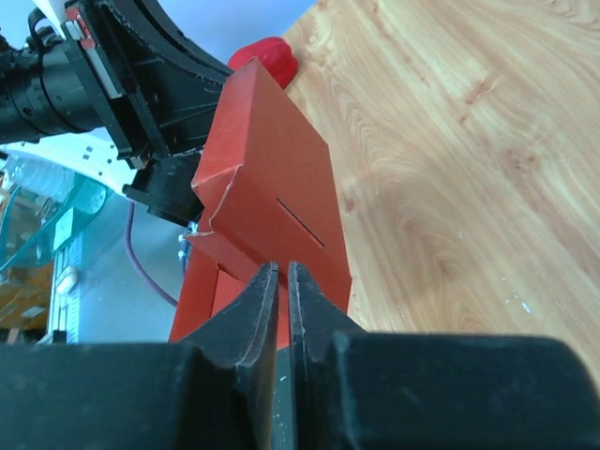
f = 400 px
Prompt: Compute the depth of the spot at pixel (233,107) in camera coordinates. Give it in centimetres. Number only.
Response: 20.0

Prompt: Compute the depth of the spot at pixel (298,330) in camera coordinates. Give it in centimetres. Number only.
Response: 8.4

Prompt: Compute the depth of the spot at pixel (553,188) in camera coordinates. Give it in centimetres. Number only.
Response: 33.1

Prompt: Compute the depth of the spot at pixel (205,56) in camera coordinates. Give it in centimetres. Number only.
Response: 24.9

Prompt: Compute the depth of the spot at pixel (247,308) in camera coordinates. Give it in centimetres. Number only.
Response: 9.6

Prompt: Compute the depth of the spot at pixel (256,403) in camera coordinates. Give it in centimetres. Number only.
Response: 6.2

